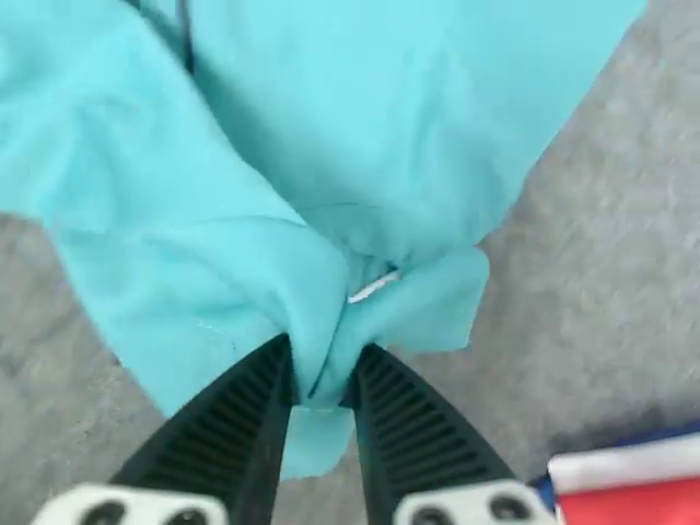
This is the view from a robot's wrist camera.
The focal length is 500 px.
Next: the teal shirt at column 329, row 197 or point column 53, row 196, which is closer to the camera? Point column 53, row 196.
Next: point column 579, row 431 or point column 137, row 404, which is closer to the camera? Point column 137, row 404.
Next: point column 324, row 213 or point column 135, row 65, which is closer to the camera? Point column 135, row 65.
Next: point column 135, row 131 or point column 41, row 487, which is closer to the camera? Point column 135, row 131.
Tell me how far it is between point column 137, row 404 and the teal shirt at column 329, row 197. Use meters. 0.105 meters.
